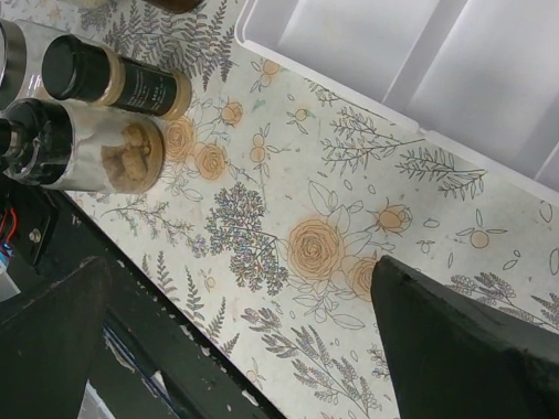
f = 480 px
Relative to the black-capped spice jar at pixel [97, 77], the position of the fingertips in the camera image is lower.
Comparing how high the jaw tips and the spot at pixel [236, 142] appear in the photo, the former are lower.
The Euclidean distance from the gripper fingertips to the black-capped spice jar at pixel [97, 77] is 8 inches.
